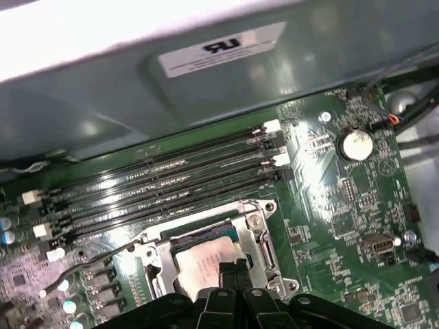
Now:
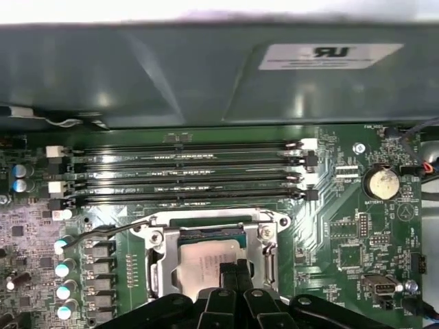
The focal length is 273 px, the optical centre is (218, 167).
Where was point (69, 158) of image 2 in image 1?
[50, 199]
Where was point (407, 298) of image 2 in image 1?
[409, 249]
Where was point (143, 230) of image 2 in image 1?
[136, 249]
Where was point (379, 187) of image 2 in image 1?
[354, 149]
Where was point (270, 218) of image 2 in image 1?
[255, 207]
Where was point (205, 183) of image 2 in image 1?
[184, 189]
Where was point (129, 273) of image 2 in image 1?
[135, 293]
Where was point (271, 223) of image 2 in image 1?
[258, 211]
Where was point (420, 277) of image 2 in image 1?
[416, 225]
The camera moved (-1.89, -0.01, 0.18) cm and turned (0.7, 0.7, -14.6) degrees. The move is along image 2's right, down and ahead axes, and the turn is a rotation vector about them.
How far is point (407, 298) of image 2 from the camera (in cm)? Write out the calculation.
Match in image 1: (409, 249)
Lens distortion: small
Without the rotation = (409, 249) rotated by (-0.7, -0.7, 14.6) degrees = (378, 297)
Parallax in x = 378 − 407 = -29 px
Pixels from centre = 378 − 218 = 160 px
Depth = (focal length × move right − pixels from centre × move ahead) ÷ parallax = (273 × (-1.89) − 160 × 0.18) ÷ (-29) = (-515.97 − 28.8) ÷ (-29) = -544.77 ÷ (-29) = 18.8 cm
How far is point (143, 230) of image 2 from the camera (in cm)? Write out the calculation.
Match in image 1: (136, 249)
Lens distortion: small
Without the rotation = (136, 249) rotated by (-0.7, -0.7, 14.6) degrees = (113, 229)
Parallax in x = 113 − 143 = -30 px
Pixels from centre = 113 − 218 = -105 px
Depth = (focal length × move right − pixels from centre × move ahead) ÷ parallax = (273 × (-1.89) − (-105) × 0.18) ÷ (-30) = (-515.97 − (-18.9)) ÷ (-30) = -497.07 ÷ (-30) = 16.6 cm
